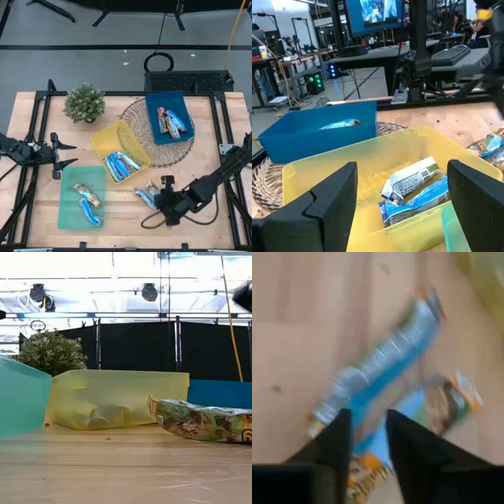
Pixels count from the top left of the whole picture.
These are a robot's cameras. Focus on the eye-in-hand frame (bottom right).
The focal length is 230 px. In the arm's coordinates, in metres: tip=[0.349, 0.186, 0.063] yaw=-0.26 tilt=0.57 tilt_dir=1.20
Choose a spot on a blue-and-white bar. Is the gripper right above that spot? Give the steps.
Blue-and-white bar: pixel (381, 367)
Spot straight below the gripper: (354, 421)
Error right in the image ≈ 0.020 m
Error up in the image ≈ 0.039 m
Image right, in the arm's axes = (cos(yaw), sin(yaw)) = (cos(-0.26), sin(-0.26)) = (0.966, -0.257)
Image up, in the arm's axes = (-sin(yaw), cos(yaw)) = (0.257, 0.966)
Move = error right * image right + error up * image up = 0.020 * (0.966, -0.257) + 0.039 * (0.257, 0.966) = (0.029, 0.033) m
Target = tip + move = (0.349, 0.186) + (0.029, 0.033) = (0.378, 0.219) m
Distance to move = sqrt(0.029^2 + 0.033^2) = 0.044 m
Lined up (within 0.02 m)? 0.044 >= 0.02, so no
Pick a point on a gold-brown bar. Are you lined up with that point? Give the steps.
Gold-brown bar: pixel (441, 403)
Spot straight below the gripper: (354, 421)
Error right in the image ≈ 0.073 m
Error up in the image ≈ 0.014 m
Image right, in the arm's axes = (cos(yaw), sin(yaw)) = (cos(-0.26), sin(-0.26)) = (0.966, -0.257)
Image up, in the arm's axes = (-sin(yaw), cos(yaw)) = (0.257, 0.966)
Move = error right * image right + error up * image up = 0.073 * (0.966, -0.257) + 0.014 * (0.257, 0.966) = (0.074, -0.005) m
Target = tip + move = (0.349, 0.186) + (0.074, -0.005) = (0.423, 0.181) m
Distance to move = sqrt(0.074^2 + (-0.005)^2) = 0.074 m
Lined up (within 0.02 m)? 0.074 >= 0.02, so no
